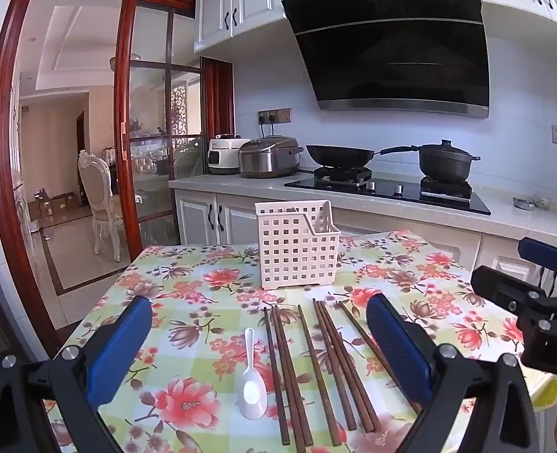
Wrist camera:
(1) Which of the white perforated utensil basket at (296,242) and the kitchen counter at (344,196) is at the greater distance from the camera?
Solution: The farther one is the kitchen counter.
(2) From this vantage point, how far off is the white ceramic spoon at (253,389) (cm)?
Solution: Somewhere near 24.2 cm.
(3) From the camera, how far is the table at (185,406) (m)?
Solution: 0.226 m.
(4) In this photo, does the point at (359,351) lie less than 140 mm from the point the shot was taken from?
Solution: no
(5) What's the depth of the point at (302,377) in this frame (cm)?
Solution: It's about 27.8 cm away.
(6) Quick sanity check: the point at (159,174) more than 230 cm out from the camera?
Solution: no
